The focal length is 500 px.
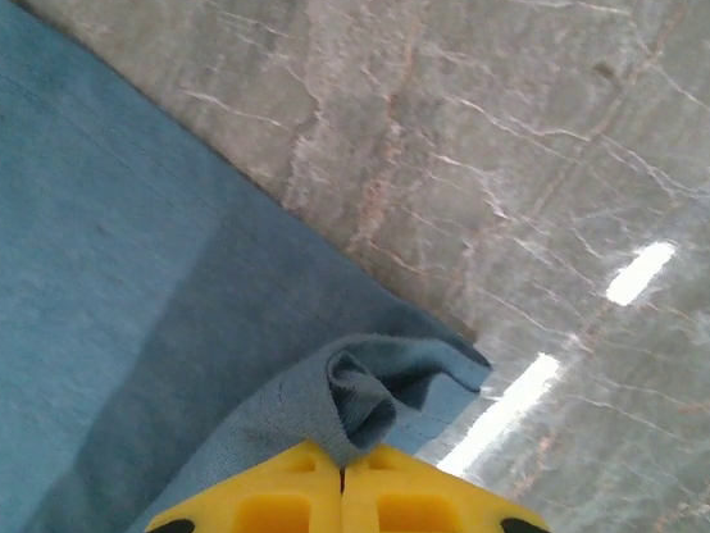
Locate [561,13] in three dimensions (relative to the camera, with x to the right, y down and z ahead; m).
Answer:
(0.051, -0.062, 0.124)

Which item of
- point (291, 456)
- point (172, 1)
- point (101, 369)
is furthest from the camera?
point (101, 369)

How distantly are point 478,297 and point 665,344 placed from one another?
5.5cm

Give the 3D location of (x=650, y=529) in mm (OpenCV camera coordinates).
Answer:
(94, 84, 159)

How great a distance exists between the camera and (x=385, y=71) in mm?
129

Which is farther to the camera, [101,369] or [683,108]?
[101,369]

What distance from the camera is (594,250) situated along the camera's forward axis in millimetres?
138

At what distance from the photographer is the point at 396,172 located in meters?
0.135

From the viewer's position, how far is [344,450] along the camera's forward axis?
8.3 centimetres

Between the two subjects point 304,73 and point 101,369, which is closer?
point 304,73

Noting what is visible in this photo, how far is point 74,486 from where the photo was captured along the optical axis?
165 millimetres

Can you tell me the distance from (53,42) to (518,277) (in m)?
0.140

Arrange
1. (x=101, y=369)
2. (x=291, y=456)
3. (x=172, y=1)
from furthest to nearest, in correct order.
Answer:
(x=101, y=369) → (x=172, y=1) → (x=291, y=456)

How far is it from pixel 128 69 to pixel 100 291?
0.064 m

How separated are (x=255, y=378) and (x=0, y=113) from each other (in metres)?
0.103

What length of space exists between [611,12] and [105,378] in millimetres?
174

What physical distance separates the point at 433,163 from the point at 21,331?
0.442 feet

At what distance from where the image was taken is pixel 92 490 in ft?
0.542

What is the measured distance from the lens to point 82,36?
13.1 cm

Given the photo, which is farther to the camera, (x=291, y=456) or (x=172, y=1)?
(x=172, y=1)

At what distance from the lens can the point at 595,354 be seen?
0.476ft

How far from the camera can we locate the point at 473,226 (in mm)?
138

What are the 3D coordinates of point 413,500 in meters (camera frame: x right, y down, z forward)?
(0.008, 0.033, 0.070)
